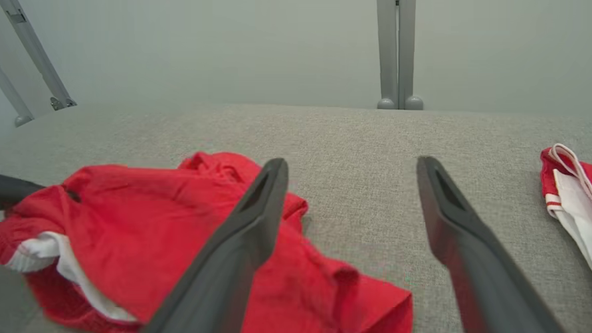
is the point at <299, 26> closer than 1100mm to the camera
yes

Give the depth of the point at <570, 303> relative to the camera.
18.0cm from the camera.

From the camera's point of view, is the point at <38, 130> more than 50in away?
no

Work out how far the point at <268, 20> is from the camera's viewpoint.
About 67.8cm.

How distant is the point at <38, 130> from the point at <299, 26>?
About 47.8cm apart.

